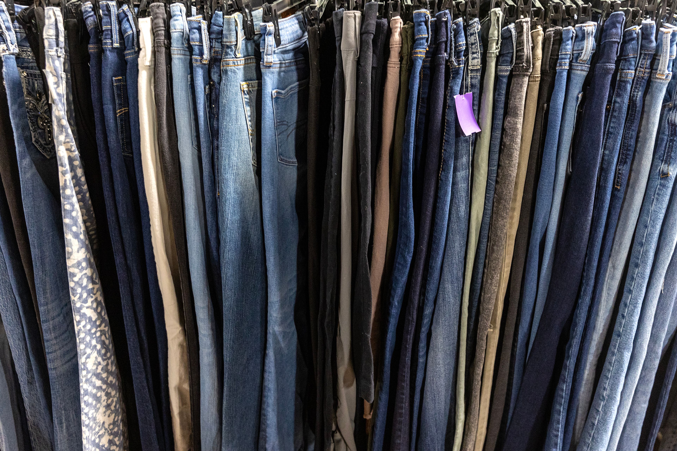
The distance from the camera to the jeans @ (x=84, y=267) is 81.4 cm.
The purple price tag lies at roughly 77.3 cm from the camera.
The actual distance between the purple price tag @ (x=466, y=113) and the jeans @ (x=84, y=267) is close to 73.0 cm.
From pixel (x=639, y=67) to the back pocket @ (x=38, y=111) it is 103.4 cm.
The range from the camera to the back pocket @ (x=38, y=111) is 78.9 cm.
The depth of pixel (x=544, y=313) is 86.1 cm.
